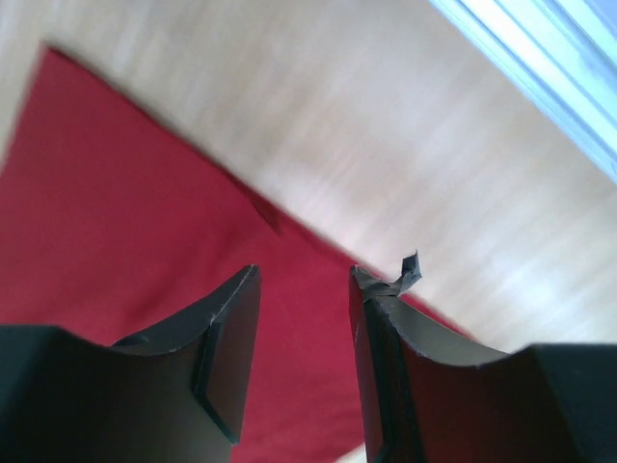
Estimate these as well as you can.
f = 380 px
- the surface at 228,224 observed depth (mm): 233
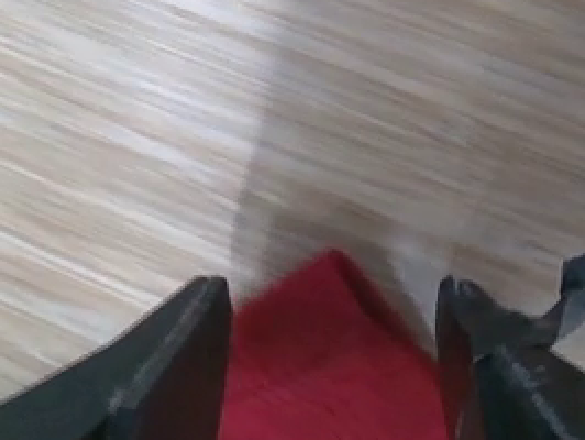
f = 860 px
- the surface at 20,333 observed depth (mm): 185
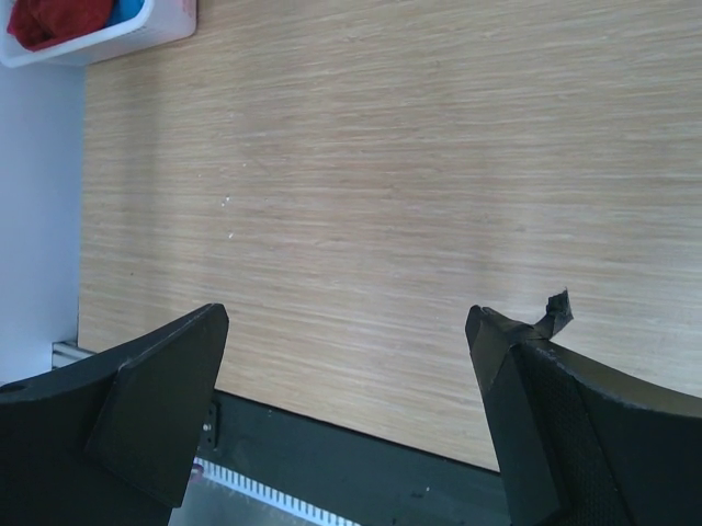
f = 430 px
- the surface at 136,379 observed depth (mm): 88
